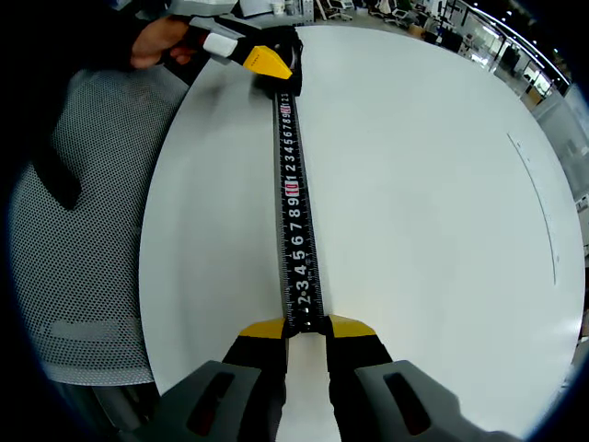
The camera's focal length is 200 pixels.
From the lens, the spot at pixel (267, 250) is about 14.2 centimeters away.
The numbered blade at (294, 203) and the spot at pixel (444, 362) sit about 18.6 centimeters from each other.
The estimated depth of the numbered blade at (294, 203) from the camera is 13.2 centimeters.
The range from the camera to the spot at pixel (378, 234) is 14.1 centimeters.
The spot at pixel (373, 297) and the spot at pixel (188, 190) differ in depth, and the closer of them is the spot at pixel (373, 297).
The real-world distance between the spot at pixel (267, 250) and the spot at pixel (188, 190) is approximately 10.2 centimeters.
